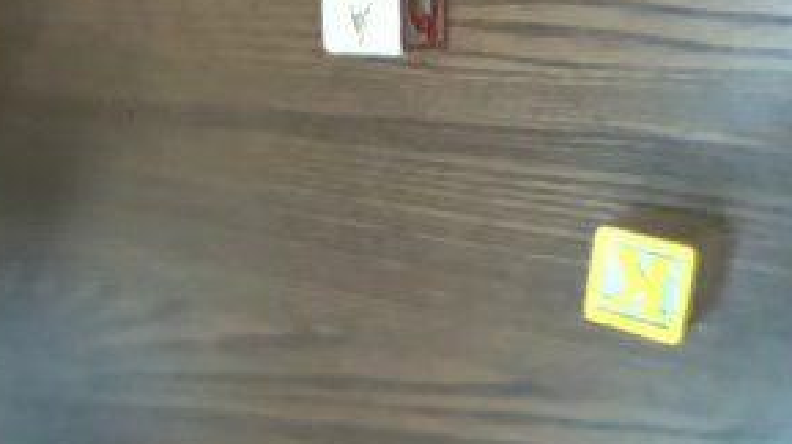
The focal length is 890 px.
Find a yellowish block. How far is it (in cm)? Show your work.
Pixel: (642, 264)
Edge pixels: (591, 271), (692, 298)
Span in pixels = √((692 - 591)² + (298 - 271)²) = 105 px
Actual span ≈ 2.9 cm
Distance = focal length × actual span / span in pixels = 890 × 2.9 / 105 = 24.6 cm
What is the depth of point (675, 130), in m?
0.270
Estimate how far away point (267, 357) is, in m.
0.384
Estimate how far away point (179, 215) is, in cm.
39.5
